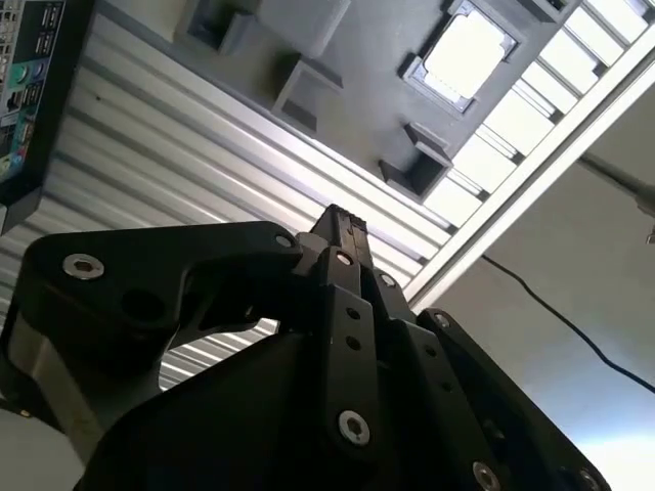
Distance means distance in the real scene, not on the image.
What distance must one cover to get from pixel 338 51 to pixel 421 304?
0.245 meters

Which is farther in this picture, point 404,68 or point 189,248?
point 404,68

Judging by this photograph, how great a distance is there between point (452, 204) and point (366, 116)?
0.109 meters

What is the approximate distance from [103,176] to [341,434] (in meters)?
0.334

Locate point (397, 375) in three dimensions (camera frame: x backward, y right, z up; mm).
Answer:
(-89, 16, -29)

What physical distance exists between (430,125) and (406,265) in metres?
0.133

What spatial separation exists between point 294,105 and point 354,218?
161 millimetres

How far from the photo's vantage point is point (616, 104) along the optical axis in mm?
304

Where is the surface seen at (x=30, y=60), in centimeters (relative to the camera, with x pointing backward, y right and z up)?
(-24.4, -18.1, 11.2)

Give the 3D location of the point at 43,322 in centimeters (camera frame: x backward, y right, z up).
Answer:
(-6.7, -4.7, -1.3)

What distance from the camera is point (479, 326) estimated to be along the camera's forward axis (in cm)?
157.3

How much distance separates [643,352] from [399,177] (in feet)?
6.373

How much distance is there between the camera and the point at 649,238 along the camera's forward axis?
134.6cm

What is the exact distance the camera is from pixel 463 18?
0.255 meters

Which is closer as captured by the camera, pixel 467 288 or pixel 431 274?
pixel 431 274

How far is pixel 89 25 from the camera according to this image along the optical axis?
25.9cm

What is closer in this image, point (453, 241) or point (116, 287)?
point (116, 287)

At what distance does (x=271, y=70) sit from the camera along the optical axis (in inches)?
11.17

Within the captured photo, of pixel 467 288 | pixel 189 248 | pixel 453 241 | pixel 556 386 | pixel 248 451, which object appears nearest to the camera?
pixel 248 451

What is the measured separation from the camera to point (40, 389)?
0.239 feet

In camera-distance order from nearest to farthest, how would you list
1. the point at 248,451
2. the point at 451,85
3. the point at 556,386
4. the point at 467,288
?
1. the point at 248,451
2. the point at 451,85
3. the point at 467,288
4. the point at 556,386

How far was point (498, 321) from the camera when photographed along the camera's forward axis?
5.127 ft

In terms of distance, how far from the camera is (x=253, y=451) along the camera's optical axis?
0.061 meters
